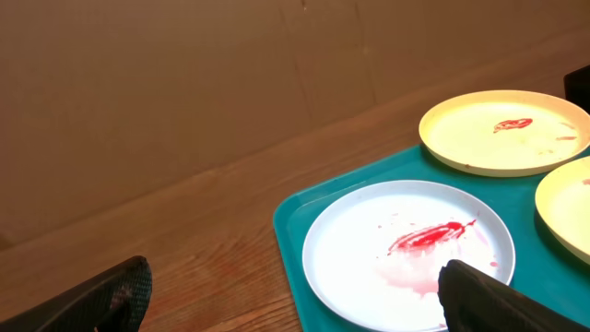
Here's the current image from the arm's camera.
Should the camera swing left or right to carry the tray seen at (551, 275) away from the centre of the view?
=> left
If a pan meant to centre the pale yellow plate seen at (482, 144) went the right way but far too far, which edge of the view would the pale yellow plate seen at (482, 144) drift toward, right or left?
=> left
